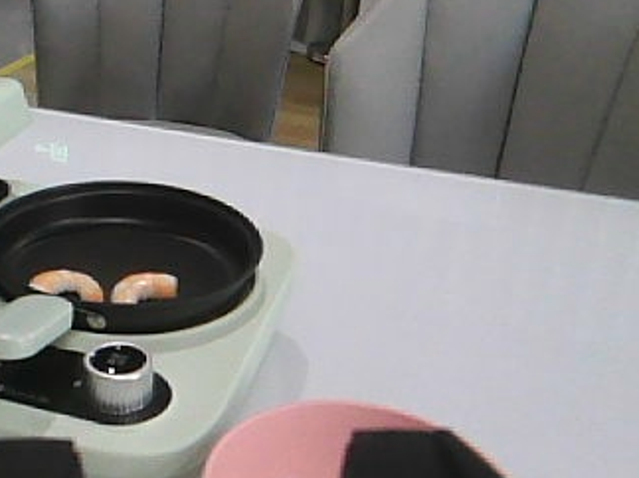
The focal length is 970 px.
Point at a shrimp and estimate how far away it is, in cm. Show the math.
Pixel: (84, 281)
Edge pixels: (34, 276), (101, 290)
Span in pixels = √((101 - 34)² + (290 - 276)²) = 68 px
Real span ≈ 3.8 cm
Distance from the camera = focal length · real span / span in pixels = 970 · 3.8 / 68 = 54.2 cm
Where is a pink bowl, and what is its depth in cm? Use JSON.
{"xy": [272, 471], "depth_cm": 43.6}
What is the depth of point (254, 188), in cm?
84.6
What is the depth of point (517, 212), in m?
0.837
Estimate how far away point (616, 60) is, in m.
1.234
